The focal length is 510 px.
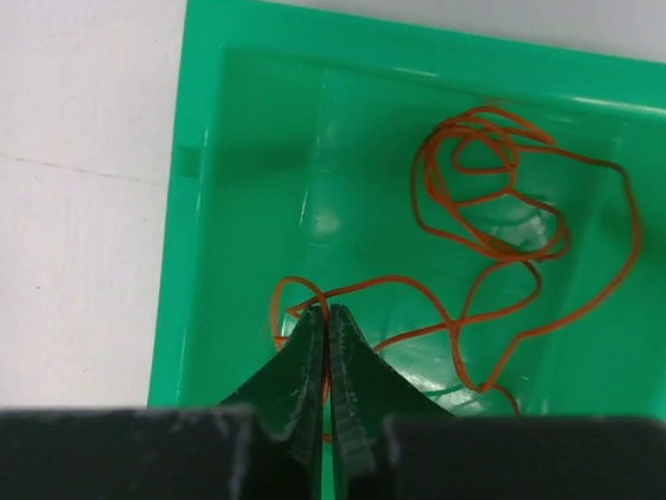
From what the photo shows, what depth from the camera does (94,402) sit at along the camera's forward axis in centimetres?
23.8

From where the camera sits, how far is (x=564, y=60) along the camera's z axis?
94 millimetres

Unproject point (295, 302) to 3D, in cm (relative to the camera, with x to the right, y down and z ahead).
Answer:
(-1.5, 2.1, 19.9)

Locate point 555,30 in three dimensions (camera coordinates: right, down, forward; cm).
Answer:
(7.1, -7.0, 16.1)

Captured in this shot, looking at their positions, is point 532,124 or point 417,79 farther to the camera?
point 532,124

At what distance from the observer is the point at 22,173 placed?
0.723 ft

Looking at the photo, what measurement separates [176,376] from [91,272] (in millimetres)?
118

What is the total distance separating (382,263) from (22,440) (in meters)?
0.16

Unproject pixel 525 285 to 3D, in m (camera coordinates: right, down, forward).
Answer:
(0.067, 0.013, 0.178)

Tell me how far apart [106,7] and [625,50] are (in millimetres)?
185

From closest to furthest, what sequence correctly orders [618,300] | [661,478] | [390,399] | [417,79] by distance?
[661,478], [390,399], [417,79], [618,300]

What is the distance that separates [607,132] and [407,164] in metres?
0.06

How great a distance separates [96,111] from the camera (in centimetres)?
20.5

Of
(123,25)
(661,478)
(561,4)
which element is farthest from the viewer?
(123,25)

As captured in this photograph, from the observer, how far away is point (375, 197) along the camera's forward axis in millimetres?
184

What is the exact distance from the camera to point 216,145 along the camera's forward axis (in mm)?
115

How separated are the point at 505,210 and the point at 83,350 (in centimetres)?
19.4

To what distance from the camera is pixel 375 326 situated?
19.5 centimetres

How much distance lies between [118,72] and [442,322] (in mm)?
158

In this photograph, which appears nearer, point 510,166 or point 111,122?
point 510,166

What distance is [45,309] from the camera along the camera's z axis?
0.23 metres

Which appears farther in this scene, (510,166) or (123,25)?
(123,25)

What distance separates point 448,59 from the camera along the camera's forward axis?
98 mm
